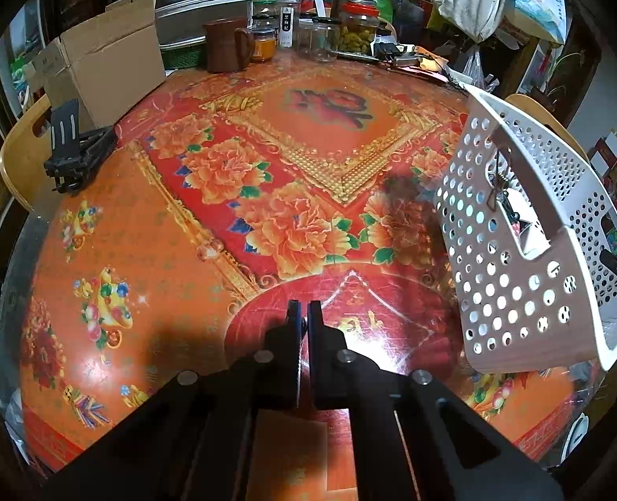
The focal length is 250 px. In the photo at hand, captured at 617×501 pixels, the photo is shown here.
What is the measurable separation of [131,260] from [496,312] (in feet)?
0.911

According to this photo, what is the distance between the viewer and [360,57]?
42.3cm

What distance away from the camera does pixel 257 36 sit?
338mm

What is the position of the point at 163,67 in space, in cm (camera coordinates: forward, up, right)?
(31.6, 36.2, -28.7)

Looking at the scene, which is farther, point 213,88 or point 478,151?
point 213,88

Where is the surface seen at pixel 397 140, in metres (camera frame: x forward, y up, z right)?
(0.277, 0.141, 0.115)

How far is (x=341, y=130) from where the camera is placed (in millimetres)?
275

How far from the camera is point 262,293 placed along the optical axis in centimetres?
17.1

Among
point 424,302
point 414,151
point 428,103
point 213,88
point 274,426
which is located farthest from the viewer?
point 428,103

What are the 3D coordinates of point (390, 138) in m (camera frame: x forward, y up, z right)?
(0.277, 0.142, 0.106)

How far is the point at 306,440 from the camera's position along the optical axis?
0.124m

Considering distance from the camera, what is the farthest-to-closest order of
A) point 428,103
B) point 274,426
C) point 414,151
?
point 428,103 → point 414,151 → point 274,426

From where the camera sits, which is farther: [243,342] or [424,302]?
[424,302]

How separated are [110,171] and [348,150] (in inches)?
11.63

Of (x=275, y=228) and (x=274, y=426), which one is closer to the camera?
(x=274, y=426)

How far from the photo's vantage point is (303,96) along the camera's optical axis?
0.314m

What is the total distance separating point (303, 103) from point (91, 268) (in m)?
0.331

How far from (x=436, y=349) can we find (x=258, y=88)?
41.2 cm

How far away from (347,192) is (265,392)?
0.636ft

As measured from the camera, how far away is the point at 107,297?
152 mm

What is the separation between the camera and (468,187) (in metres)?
0.148

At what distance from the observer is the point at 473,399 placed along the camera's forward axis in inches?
5.38

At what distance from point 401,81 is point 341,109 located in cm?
24.4
